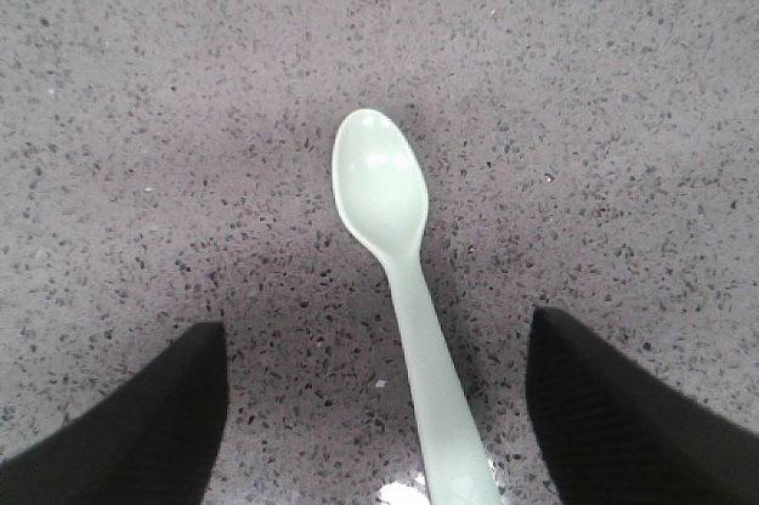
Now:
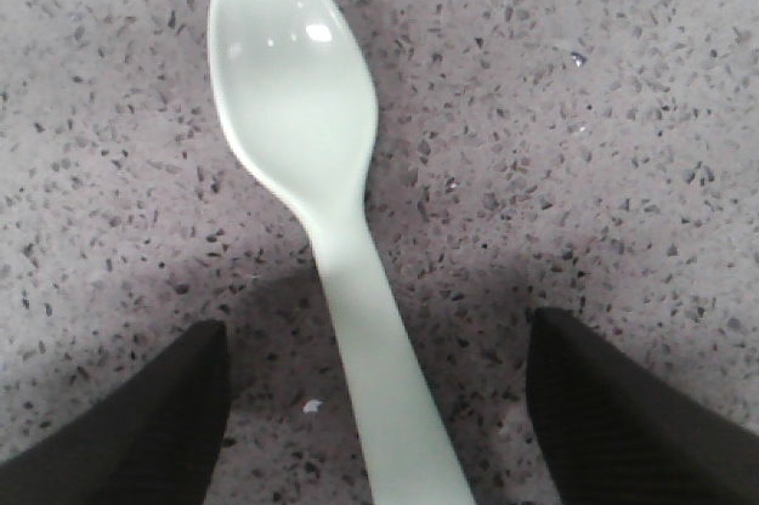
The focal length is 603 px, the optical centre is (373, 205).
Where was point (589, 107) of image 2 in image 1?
[556, 206]
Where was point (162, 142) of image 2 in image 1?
[297, 214]
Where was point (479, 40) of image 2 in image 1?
[489, 163]
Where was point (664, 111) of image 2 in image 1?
[602, 211]
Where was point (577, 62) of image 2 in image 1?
[548, 179]
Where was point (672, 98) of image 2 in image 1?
[606, 204]
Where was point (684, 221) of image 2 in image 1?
[615, 280]
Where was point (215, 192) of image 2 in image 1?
[327, 246]
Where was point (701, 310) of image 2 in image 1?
[626, 336]
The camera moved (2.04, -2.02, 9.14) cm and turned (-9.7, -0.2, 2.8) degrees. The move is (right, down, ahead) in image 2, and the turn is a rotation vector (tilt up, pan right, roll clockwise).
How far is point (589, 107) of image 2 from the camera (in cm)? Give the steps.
In image 1: (556, 206)
Lens distortion: small
With the camera's turn undone = (556, 206) rotated by (9.7, 0.2, -2.8) degrees = (558, 94)
Parallax in x = 558 − 589 = -31 px
Pixels from centre = 558 − 373 = 185 px
Depth = (focal length × move right − pixels from centre × move ahead) / parallax = (603 × 2.04 − 185 × 9.14) / (-31) = (1230.12 − 1690.9) / (-31) = -460.78 / (-31) = 14.9 cm
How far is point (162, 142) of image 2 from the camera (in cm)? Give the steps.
In image 1: (297, 214)
Lens distortion: small
With the camera's turn undone = (297, 214) rotated by (9.7, 0.2, -2.8) degrees = (296, 115)
Parallax in x = 296 − 162 = 134 px
Pixels from centre = 296 − 373 = -77 px
Depth = (focal length × move right − pixels from centre × move ahead) / parallax = (603 × 2.04 − (-77) × 9.14) / 134 = (1230.12 − (-703.78)) / 134 = 1933.9 / 134 = 14.4 cm
